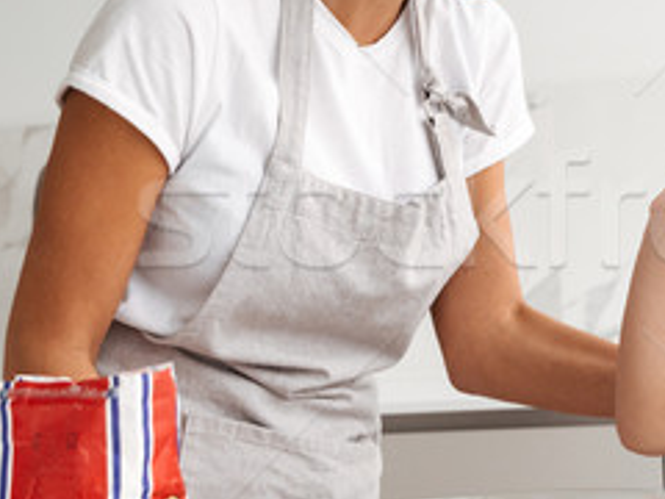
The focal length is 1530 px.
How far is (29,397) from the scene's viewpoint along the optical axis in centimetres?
82

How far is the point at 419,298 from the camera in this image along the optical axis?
131 centimetres

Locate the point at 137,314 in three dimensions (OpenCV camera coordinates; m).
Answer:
(-0.15, 0.05, 1.23)

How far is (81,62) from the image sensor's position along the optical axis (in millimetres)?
1166

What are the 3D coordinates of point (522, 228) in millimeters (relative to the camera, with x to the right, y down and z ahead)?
(286, -31, 2297)

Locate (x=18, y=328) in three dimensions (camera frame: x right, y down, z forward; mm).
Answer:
(-225, 57, 1141)

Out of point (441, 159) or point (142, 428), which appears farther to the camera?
point (441, 159)

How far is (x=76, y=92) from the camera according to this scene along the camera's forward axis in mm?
1166

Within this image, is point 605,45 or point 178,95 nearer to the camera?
point 178,95

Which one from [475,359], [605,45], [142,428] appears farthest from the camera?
[605,45]

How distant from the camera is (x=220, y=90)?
121 cm

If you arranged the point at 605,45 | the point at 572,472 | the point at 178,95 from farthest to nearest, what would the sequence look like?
1. the point at 605,45
2. the point at 572,472
3. the point at 178,95

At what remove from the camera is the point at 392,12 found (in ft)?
4.39

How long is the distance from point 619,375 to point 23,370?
451 mm

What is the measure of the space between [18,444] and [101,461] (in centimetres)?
5

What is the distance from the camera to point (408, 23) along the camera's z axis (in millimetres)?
1351

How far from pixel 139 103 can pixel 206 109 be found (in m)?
0.06

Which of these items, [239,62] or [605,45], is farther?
[605,45]

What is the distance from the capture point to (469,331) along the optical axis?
1402 millimetres

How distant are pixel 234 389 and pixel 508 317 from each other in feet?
0.93

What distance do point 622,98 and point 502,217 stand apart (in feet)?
2.92

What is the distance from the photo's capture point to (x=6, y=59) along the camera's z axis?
248 cm

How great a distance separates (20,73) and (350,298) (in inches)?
53.0
